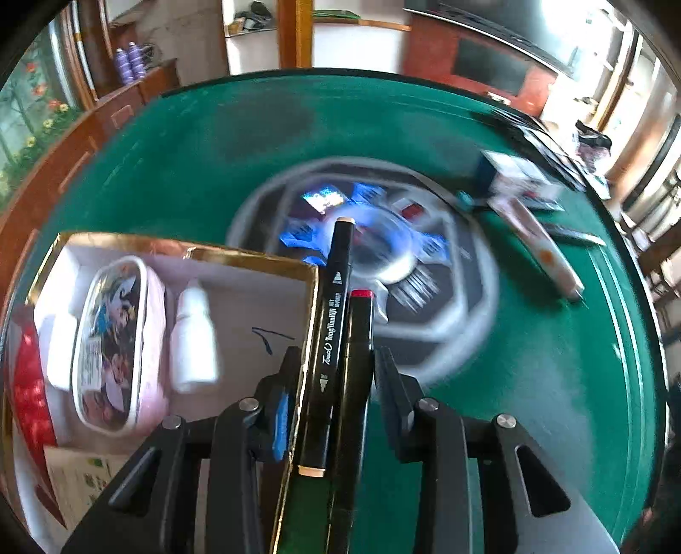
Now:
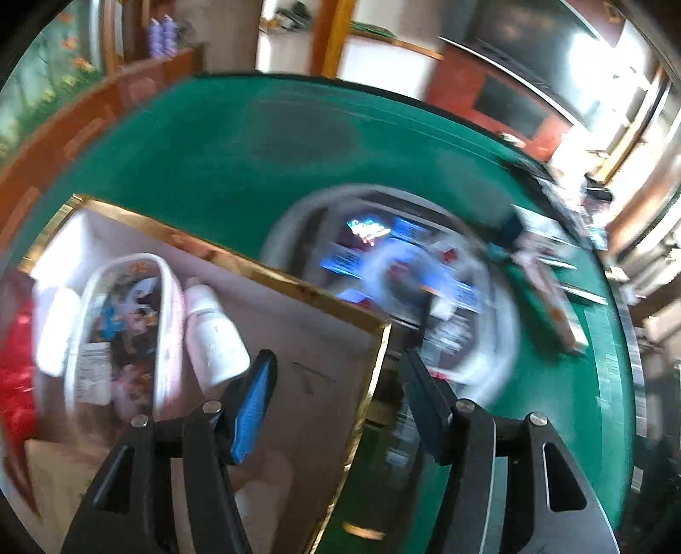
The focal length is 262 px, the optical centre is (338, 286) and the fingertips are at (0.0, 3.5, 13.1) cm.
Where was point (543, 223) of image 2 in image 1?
[520, 165]
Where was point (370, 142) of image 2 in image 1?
[329, 119]
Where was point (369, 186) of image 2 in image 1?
[328, 159]
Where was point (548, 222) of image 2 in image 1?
[528, 165]
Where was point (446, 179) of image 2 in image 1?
[411, 140]
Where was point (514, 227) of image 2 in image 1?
[487, 173]
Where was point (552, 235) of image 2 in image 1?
[532, 176]
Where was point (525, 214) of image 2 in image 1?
[498, 157]
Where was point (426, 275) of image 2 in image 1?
[388, 234]
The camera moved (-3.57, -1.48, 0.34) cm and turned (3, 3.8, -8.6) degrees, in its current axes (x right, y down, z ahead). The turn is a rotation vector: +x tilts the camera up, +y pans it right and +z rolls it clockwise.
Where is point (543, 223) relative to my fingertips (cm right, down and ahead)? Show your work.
In image 1: (520, 165)
Lens distortion: too large to triangulate
Estimated depth ~ 20.4 cm
Right of the camera ~ 21.2 cm
Down from the camera ~ -6.6 cm
From the fingertips = (right, down, depth) - fingertips = (21.2, -6.6, 20.4) - (0.0, 3.5, 13.1) = (21.2, -10.1, 7.3) cm
Between the fingers? no
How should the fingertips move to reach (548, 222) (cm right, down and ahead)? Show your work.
In image 1: (528, 165)
Lens distortion: too large to triangulate
Estimated depth ~ 20.9 cm
Right of the camera ~ 22.7 cm
Down from the camera ~ -6.9 cm
From the fingertips = (right, down, depth) - fingertips = (22.7, -6.9, 20.9) - (0.0, 3.5, 13.1) = (22.7, -10.4, 7.8) cm
Between the fingers? no
